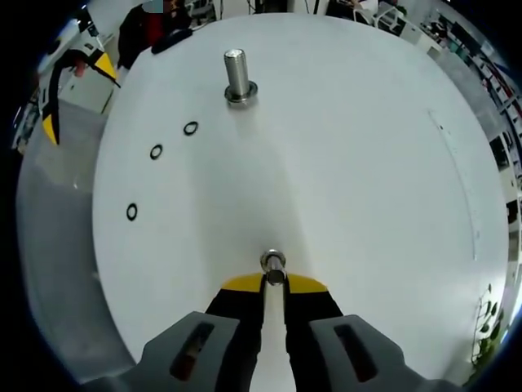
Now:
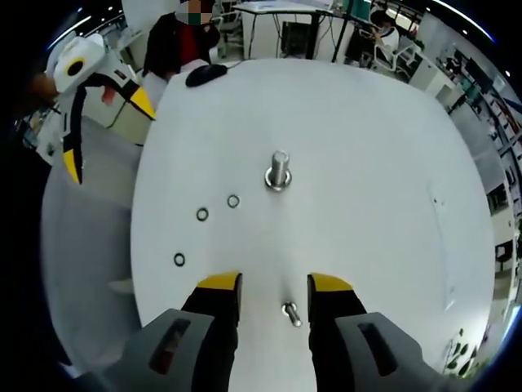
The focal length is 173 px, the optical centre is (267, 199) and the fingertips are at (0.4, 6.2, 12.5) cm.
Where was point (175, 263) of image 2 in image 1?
[127, 217]
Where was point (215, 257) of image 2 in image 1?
[170, 202]
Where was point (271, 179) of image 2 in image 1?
[231, 92]
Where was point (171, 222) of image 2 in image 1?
[126, 170]
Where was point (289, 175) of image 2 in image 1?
[255, 86]
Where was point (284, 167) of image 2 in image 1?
[241, 65]
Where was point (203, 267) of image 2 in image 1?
[157, 217]
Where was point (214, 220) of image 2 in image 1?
[170, 154]
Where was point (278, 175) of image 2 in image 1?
[238, 80]
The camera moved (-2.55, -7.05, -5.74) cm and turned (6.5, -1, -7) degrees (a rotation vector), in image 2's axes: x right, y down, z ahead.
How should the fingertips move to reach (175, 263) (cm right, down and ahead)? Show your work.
Same point in image 1: (127, 217)
Lens distortion: too large to triangulate
Estimated depth ≈ 20.3 cm
Right of the camera ≈ -12.7 cm
Down from the camera ≈ 8.8 cm
From the fingertips = (right, down, depth) − fingertips = (-12.7, 8.8, 20.3) − (0.4, 6.2, 12.5) = (-13.1, 2.6, 7.8) cm
Would closing now pinch that exact spot? no
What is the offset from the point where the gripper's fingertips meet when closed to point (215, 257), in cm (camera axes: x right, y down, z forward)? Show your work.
Same point in image 1: (170, 202)
Lens distortion: too large to triangulate
Estimated depth ≈ 20.9 cm
Right of the camera ≈ -6.7 cm
Down from the camera ≈ 7.5 cm
From the fingertips = (right, down, depth) − fingertips = (-6.7, 7.5, 20.9) − (0.4, 6.2, 12.5) = (-7.1, 1.3, 8.4) cm
Would closing now pinch that exact spot? no
